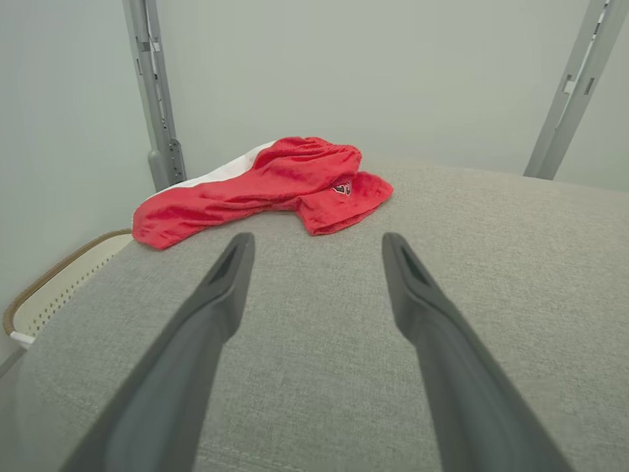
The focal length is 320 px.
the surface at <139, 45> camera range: 71.3 centimeters
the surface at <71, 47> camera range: 53.3 centimeters
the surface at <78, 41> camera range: 54.7 centimeters
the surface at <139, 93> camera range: 74.1 centimeters
